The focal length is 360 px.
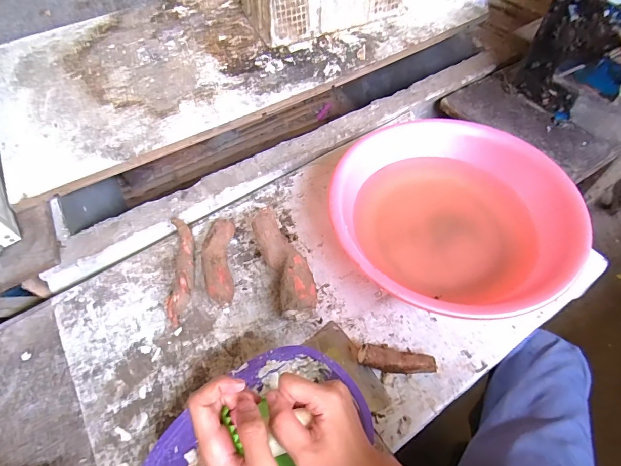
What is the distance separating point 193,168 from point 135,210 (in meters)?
0.883

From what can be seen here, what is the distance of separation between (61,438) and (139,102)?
2.501ft

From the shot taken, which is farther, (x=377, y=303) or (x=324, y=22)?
(x=324, y=22)

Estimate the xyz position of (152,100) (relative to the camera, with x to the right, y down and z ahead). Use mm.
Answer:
(-414, -346, 930)

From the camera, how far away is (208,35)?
1.112 meters

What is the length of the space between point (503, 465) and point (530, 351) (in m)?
0.202

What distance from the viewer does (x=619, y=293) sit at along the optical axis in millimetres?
1259

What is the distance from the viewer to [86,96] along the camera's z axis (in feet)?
3.108

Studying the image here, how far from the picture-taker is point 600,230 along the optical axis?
1.430 m

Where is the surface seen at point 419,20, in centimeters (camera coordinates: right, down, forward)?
(33.8, -65.8, 110.2)

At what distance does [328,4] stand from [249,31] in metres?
0.257

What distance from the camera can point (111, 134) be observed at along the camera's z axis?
0.849 m

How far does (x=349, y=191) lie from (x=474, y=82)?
555 mm

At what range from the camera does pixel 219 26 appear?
1.139 meters

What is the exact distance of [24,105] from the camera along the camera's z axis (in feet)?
3.052

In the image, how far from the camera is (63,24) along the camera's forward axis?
1.183 meters

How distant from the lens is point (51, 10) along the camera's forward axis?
1154mm

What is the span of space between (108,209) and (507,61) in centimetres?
128.2

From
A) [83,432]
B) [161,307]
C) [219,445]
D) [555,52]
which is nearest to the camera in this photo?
[219,445]

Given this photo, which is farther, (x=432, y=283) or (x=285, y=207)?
(x=285, y=207)

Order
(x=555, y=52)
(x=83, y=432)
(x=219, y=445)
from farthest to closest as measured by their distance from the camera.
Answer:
(x=555, y=52) → (x=83, y=432) → (x=219, y=445)

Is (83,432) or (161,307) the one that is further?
(161,307)

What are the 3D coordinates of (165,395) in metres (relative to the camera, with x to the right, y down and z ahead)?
(-0.228, 0.257, 0.561)
